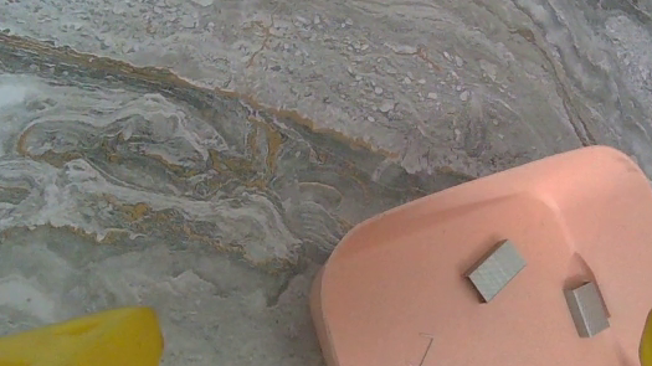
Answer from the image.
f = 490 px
**how much left or right till im lined up with the pink tray seen at (610,212)
I need it in millimeters. Roughly is fine. Reply in plain English.**
Approximately 84 mm right.

**How far is the pink tray seen at (610,212) beyond where the jaws currently end, along the gripper axis, in millimeters? Roughly is fine. Reply in plain English.**
The pink tray seen at (610,212) is 96 mm ahead.

